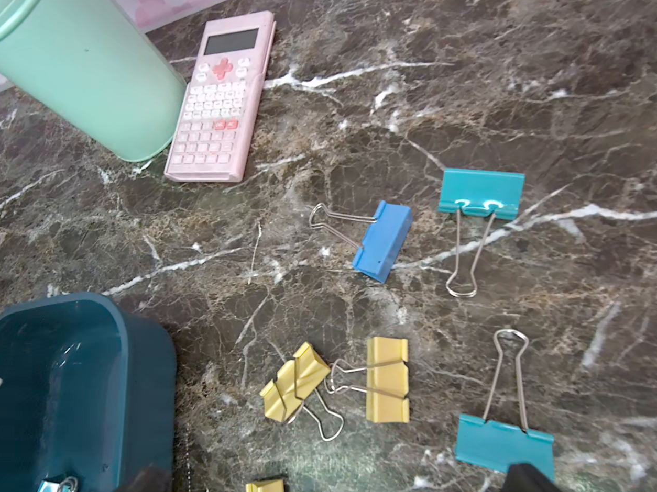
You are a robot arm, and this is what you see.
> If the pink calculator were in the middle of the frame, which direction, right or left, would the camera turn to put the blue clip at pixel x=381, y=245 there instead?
Right
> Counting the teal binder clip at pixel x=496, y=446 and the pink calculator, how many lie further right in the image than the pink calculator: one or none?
One
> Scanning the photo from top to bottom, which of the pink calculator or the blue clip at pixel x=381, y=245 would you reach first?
The pink calculator
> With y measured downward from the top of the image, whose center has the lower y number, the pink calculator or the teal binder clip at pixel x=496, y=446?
The pink calculator
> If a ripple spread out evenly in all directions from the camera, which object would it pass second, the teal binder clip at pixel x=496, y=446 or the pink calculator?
The pink calculator
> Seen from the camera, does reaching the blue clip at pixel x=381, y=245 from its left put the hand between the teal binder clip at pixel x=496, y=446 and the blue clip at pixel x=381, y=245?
No
